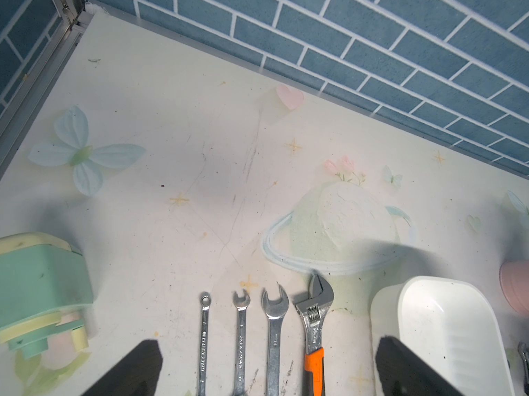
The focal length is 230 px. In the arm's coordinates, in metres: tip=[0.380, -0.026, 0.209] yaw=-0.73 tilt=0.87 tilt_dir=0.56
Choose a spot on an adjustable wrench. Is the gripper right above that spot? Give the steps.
Adjustable wrench: at (313, 308)
Going straight down, the gripper lands at: (215, 314)
Gap right in the picture ≈ 0.122 m
Gap up in the picture ≈ 0.006 m
Picture right, in the arm's axes = (cos(yaw), sin(yaw)) = (cos(-0.73), sin(-0.73)) = (0.745, -0.667)
Picture up, in the arm's axes = (-sin(yaw), cos(yaw)) = (0.667, 0.745)
Move = gap right × picture right + gap up × picture up = 0.122 × (0.745, -0.667) + 0.006 × (0.667, 0.745) = (0.095, -0.077) m
Goal = tip + move = (0.380, -0.026) + (0.095, -0.077) = (0.475, -0.103) m
Length of the move = √(0.095² + (-0.077)²) = 0.122 m
Lined up (within 0.02 m)? 0.122 ≥ 0.02, so no
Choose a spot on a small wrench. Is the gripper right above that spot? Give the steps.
Small wrench: at (204, 299)
Going straight down, the gripper lands at: (215, 314)
Gap right in the picture ≈ -0.013 m
Gap up in the picture ≈ 0.016 m
Picture right, in the arm's axes = (cos(yaw), sin(yaw)) = (cos(-0.73), sin(-0.73)) = (0.745, -0.667)
Picture up, in the arm's axes = (-sin(yaw), cos(yaw)) = (0.667, 0.745)
Move = gap right × picture right + gap up × picture up = -0.013 × (0.745, -0.667) + 0.016 × (0.667, 0.745) = (0.001, 0.021) m
Goal = tip + move = (0.380, -0.026) + (0.001, 0.021) = (0.381, -0.005) m
Length of the move = √(0.001² + 0.021²) = 0.021 m
Lined up (within 0.02 m)? 0.021 ≥ 0.02, so no
